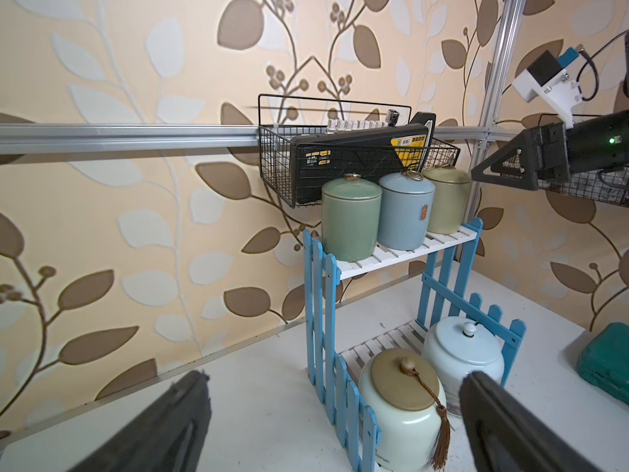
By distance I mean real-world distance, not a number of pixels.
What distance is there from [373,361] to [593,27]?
848mm

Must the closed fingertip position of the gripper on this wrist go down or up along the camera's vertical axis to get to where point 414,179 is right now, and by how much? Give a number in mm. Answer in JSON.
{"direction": "up", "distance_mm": 122}

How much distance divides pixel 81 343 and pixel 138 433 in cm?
54.4

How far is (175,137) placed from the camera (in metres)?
0.42

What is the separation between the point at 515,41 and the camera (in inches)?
26.92

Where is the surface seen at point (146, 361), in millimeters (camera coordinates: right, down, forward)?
(-319, 226, 538)

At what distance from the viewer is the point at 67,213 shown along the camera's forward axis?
41.7cm

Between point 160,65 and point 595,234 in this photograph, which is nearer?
point 160,65

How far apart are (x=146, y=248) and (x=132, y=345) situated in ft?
0.59

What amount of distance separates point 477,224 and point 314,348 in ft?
1.13

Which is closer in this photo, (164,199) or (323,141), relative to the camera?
(323,141)

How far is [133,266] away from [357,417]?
0.42m

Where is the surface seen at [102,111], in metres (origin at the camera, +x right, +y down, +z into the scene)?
(-0.289, -0.161, 0.388)

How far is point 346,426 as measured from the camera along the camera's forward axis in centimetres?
39.3

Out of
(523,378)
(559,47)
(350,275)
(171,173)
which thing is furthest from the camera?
(559,47)

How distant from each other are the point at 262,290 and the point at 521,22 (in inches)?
37.38

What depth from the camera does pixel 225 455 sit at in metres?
0.41

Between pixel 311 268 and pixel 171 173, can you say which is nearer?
pixel 311 268

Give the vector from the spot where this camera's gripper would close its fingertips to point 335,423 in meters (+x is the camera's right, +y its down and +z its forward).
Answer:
(0.028, 0.243, 0.344)

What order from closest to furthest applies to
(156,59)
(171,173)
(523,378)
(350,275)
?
(350,275), (156,59), (171,173), (523,378)

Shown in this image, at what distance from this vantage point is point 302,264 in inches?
25.20

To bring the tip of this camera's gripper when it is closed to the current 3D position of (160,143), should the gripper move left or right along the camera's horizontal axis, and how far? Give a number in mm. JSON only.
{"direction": "left", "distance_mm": 234}

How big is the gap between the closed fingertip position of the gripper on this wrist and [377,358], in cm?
34.0

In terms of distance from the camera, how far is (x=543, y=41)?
2.057 ft

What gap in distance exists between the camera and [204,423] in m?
0.10

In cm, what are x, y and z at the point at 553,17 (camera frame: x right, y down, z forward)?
(60.0, -51.3, 60.5)

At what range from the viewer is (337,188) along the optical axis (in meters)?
0.33
